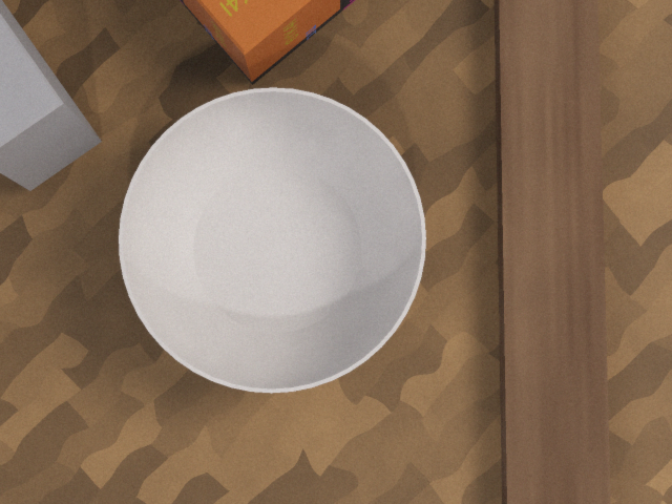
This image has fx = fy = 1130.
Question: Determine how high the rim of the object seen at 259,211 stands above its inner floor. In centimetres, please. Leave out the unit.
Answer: 2.8

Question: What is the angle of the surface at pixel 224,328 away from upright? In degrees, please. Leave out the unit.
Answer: 55

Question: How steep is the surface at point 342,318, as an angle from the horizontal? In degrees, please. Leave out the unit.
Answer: 36

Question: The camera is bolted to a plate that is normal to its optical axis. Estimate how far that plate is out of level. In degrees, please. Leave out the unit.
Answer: 6

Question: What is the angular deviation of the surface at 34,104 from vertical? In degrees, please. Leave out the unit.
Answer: 90

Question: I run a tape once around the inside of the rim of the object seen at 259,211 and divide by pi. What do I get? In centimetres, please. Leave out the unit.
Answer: 8.9

